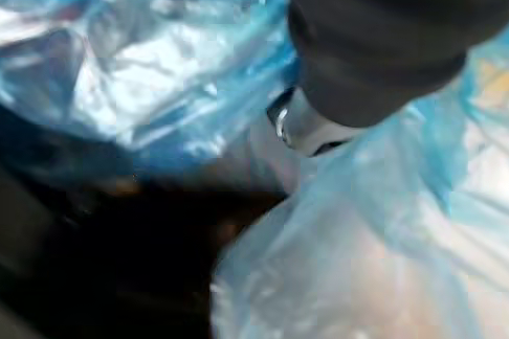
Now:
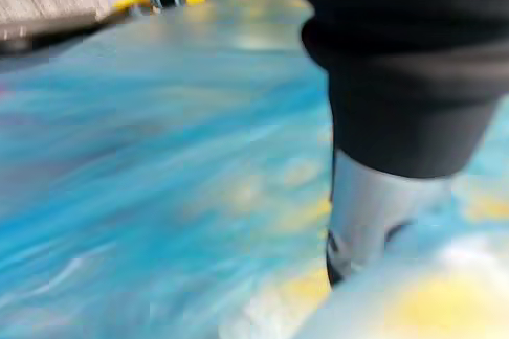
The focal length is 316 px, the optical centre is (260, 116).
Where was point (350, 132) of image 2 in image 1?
on the gripper
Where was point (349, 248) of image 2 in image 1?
on the gripper
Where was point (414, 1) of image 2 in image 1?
on the gripper
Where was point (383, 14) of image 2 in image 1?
on the gripper
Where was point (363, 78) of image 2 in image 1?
on the gripper
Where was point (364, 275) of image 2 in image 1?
moved
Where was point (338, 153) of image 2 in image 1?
on the gripper
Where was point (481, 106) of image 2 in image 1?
on the gripper
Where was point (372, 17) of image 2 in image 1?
on the gripper
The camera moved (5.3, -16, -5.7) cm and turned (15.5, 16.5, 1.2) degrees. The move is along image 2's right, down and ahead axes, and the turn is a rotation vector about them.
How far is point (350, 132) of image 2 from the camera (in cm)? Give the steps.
Match in image 1: it moves with the camera, so can't triangulate
Depth by eye ~ 8.0 cm
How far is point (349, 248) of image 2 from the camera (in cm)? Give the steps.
Match in image 1: it moves with the camera, so can't triangulate
Depth by eye ~ 9.9 cm
